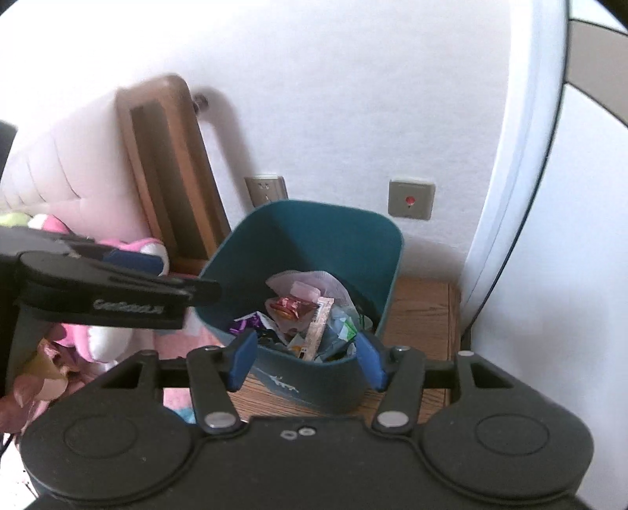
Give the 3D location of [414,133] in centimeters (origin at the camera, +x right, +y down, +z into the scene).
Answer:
(17.0, -21.9, 41.3)

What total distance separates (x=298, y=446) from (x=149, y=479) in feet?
0.10

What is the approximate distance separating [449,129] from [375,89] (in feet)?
0.44

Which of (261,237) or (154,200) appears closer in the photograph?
(261,237)

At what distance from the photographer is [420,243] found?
1.911 feet

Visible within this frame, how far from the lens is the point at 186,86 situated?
355 mm

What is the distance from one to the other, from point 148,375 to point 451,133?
49.4cm

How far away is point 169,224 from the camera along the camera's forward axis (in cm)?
58.9

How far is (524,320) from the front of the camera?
0.36 metres

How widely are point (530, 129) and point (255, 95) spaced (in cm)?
43.6

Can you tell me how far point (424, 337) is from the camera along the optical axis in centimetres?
55.0

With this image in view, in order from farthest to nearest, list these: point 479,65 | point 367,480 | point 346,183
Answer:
point 346,183, point 479,65, point 367,480

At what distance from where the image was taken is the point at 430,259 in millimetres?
605

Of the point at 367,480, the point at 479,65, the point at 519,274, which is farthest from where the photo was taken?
the point at 519,274

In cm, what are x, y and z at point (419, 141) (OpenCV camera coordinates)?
(18.1, -21.0, 42.1)

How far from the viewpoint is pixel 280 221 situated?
0.42 metres

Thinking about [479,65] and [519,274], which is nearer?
[479,65]

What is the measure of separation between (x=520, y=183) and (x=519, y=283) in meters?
0.17

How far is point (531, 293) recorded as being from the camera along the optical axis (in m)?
0.35

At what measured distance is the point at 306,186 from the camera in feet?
1.77

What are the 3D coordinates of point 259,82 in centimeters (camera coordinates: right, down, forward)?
(-8.0, -29.6, 38.8)

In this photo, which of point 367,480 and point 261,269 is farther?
point 261,269

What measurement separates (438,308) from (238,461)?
62.1 cm
